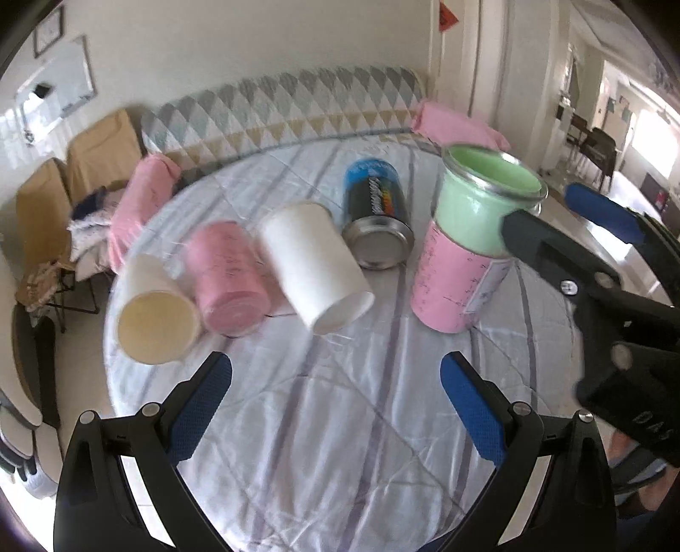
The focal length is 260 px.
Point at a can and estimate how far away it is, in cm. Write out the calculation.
Pixel: (376, 232)
Opposite edges: (344, 221), (405, 206)
Size in pixels = sqrt((405 - 344)^2 + (221 - 206)^2) = 63 px
True size: about 5.4 cm
Depth = focal length * true size / size in pixels = 260 * 5.4 / 63 = 22.3 cm
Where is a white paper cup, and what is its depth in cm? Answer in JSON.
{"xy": [317, 273], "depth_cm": 17.0}
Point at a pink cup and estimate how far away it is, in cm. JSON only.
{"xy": [232, 297], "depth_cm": 17.1}
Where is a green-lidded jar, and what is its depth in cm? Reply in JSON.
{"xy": [485, 184], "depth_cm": 10.4}
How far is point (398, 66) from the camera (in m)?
1.208
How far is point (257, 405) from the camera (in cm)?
16.2
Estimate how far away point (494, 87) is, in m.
1.588
